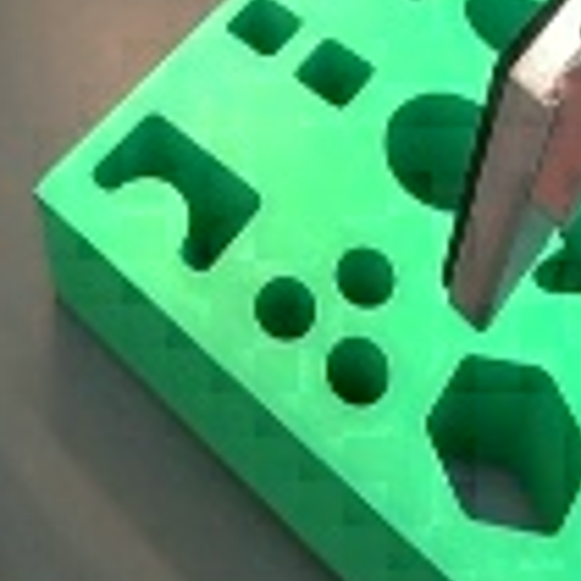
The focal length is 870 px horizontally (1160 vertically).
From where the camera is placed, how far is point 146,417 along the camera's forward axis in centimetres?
34.7

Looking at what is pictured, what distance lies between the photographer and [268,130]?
35.6 cm

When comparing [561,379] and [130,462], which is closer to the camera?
[561,379]

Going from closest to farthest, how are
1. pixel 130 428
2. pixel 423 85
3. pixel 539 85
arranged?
pixel 539 85, pixel 130 428, pixel 423 85

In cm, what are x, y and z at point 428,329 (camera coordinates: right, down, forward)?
(4.9, 1.0, 31.2)

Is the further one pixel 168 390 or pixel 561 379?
pixel 168 390

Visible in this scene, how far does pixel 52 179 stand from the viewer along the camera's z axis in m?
0.339

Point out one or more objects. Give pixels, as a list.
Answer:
- board (434, 257)

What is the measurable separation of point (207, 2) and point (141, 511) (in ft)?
0.768

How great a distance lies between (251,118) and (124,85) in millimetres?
109

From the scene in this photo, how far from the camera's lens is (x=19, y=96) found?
432mm

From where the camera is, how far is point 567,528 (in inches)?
10.95

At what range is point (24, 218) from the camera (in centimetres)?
39.4

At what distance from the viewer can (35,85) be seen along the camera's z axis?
43.7 cm

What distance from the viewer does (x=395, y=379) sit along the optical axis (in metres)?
0.301

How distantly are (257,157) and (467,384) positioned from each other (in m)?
0.106

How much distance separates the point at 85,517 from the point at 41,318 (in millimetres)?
76

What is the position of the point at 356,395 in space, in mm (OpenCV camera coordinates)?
(24, 29, 328)
